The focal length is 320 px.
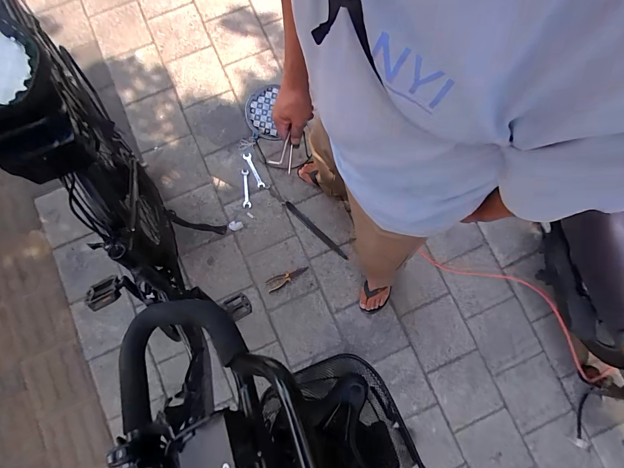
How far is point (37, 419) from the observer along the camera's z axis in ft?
4.172

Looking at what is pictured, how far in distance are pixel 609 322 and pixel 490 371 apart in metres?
0.500

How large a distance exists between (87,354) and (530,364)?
5.831 ft

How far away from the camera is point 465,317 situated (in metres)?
1.345

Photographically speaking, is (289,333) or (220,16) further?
(220,16)

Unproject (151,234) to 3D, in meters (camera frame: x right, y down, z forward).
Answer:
(-0.551, 0.002, 1.107)

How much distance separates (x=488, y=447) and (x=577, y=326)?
601 mm

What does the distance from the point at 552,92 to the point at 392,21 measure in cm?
9.6

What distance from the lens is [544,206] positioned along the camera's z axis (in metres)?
0.266

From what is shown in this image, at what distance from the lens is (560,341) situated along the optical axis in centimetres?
130.7

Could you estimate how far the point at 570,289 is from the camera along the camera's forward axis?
108.6cm

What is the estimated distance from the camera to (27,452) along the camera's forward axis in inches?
51.21

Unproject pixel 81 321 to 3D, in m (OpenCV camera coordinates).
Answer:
(-0.931, 0.351, 1.309)

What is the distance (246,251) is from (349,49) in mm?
1209

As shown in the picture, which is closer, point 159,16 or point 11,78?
point 11,78

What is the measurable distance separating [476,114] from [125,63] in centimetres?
174.8

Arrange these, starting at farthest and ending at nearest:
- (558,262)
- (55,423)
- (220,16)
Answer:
(220,16) > (55,423) > (558,262)

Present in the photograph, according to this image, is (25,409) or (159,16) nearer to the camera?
(25,409)

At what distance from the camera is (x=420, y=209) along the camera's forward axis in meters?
0.500

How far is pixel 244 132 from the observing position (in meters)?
1.447

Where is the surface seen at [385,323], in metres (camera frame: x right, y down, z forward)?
(0.312, 0.379, 1.355)

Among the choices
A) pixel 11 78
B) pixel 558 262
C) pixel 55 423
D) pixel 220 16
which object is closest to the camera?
pixel 11 78

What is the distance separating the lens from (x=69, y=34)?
1.497 metres
